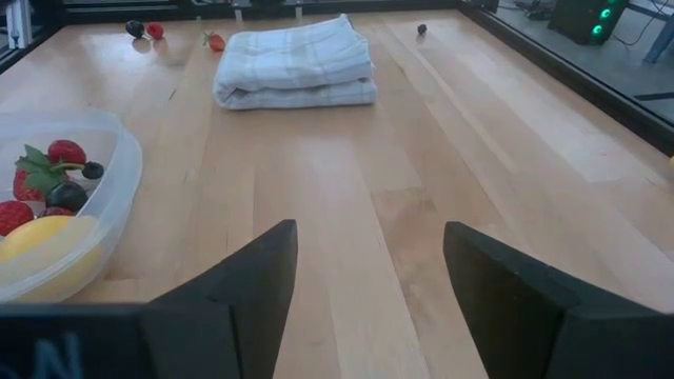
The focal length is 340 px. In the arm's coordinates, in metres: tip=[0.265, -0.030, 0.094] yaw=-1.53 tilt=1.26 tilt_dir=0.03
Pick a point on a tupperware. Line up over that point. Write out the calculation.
Tupperware: at (50, 272)
Going straight down, the gripper lands: below the image
Gap right in the image ≈ -0.155 m
Gap up in the image ≈ 0.034 m
Image right, in the arm's axes = (cos(yaw), sin(yaw)) = (cos(-1.53), sin(-1.53)) = (0.041, -0.999)
Image up, in the arm's axes = (-sin(yaw), cos(yaw)) = (0.999, 0.041)
Move = gap right · image right + gap up · image up = -0.155 · (0.041, -0.999) + 0.034 · (0.999, 0.041) = (0.028, 0.156) m
Goal = tip + move = (0.265, -0.030) + (0.028, 0.156) = (0.293, 0.126) m
Length of the move = √(0.028² + 0.156²) = 0.158 m
Lined up before the move (within 0.02 m)? 0.158 ≥ 0.02, so no
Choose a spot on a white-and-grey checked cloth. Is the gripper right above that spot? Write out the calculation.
White-and-grey checked cloth: at (296, 67)
Going straight down, the gripper lands: below the image
Gap right in the image ≈ -0.050 m
Gap up in the image ≈ 0.284 m
Image right, in the arm's axes = (cos(yaw), sin(yaw)) = (cos(-1.53), sin(-1.53)) = (0.041, -0.999)
Image up, in the arm's axes = (-sin(yaw), cos(yaw)) = (0.999, 0.041)
Move = gap right · image right + gap up · image up = -0.050 · (0.041, -0.999) + 0.284 · (0.999, 0.041) = (0.282, 0.062) m
Goal = tip + move = (0.265, -0.030) + (0.282, 0.062) = (0.547, 0.032) m
Length of the move = √(0.282² + 0.062²) = 0.289 m
Lined up (within 0.02 m)? 0.289 ≥ 0.02, so no
